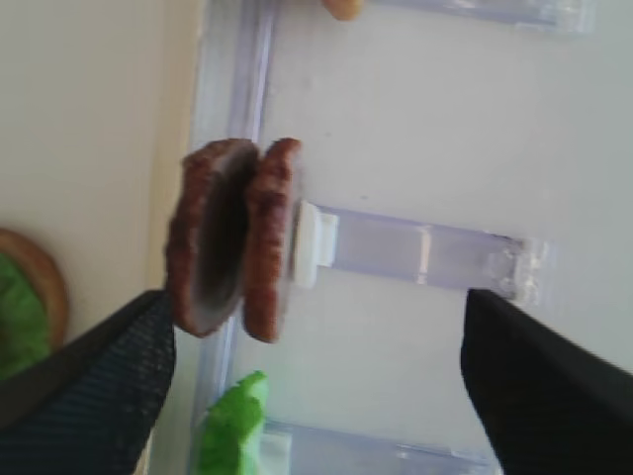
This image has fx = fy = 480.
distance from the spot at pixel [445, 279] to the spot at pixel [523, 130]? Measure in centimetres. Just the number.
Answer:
9.1
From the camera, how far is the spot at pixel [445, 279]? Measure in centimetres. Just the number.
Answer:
26.8
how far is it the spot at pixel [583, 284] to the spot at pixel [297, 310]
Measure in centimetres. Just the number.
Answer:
15.7
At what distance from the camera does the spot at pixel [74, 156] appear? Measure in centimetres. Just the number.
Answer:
26.9
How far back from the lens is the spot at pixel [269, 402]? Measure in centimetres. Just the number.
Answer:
27.5
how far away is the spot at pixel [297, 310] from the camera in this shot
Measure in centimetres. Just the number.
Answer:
27.1
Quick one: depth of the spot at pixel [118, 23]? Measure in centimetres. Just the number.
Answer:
26.3
